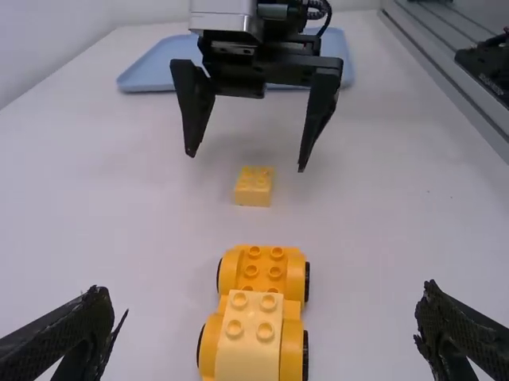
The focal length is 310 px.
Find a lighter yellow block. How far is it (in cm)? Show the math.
Pixel: (250, 337)
Endpoints: (220, 334), (280, 338)
Size in pixels = √((280 - 220)² + (338 - 334)²) = 60 px
True size ≈ 3.1 cm
Distance = focal length · true size / size in pixels = 310 · 3.1 / 60 = 16.0 cm
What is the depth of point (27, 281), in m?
0.239
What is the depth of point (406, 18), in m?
0.582
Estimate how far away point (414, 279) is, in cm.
22.0
